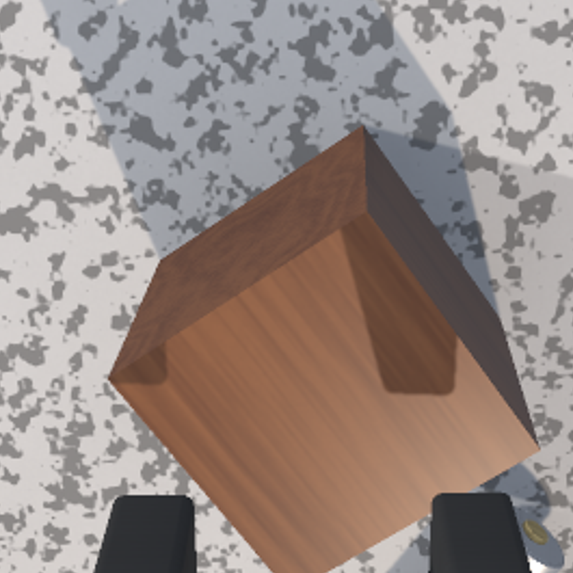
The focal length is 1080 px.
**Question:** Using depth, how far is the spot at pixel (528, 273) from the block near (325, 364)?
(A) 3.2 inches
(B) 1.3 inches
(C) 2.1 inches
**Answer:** C

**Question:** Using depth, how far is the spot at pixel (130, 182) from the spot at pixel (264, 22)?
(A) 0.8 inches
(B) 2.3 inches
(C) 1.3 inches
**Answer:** C

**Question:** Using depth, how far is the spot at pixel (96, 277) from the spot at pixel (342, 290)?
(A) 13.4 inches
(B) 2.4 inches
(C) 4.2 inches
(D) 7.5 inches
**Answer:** B

